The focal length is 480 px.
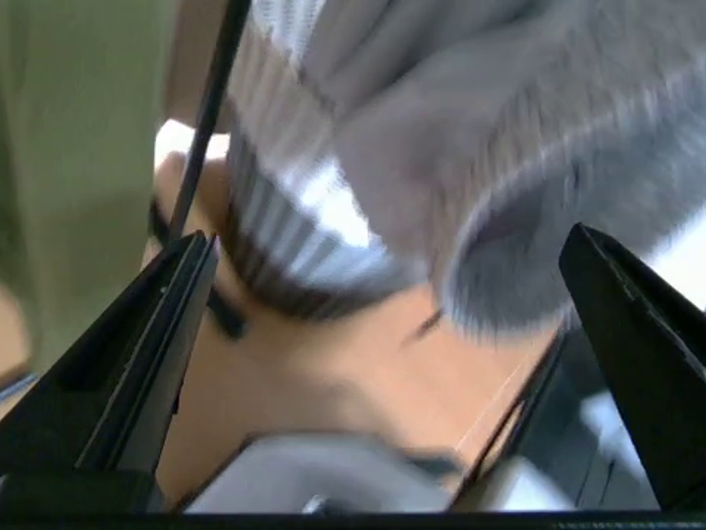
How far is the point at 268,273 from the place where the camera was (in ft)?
2.433

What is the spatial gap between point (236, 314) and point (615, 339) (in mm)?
712

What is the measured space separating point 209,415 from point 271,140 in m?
0.427

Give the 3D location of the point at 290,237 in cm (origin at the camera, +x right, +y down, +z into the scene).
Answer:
(-8.7, -3.8, 64.6)

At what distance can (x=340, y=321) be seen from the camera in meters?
0.868

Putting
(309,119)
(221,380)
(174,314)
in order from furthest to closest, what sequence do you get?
(221,380)
(309,119)
(174,314)

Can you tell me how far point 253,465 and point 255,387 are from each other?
0.274 metres

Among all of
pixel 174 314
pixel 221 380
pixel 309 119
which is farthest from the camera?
pixel 221 380

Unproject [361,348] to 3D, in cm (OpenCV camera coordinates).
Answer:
(1.0, 14.5, 85.9)

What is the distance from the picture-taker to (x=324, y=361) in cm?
83.4

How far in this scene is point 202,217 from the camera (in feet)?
2.744

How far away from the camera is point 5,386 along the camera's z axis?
24.76 inches

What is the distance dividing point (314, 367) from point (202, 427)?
7.98 inches

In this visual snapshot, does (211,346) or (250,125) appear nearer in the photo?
(250,125)

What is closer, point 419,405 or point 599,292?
point 599,292

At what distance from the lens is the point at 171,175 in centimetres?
82.0

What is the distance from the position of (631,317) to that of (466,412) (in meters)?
0.808

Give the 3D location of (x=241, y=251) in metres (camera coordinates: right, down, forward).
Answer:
(-0.176, -0.023, 0.749)

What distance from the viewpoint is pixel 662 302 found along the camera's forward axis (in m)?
0.120

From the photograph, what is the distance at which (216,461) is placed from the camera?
2.304ft

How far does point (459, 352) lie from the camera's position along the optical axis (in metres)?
0.941

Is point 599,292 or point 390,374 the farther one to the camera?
point 390,374

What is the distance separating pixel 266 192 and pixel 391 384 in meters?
0.429
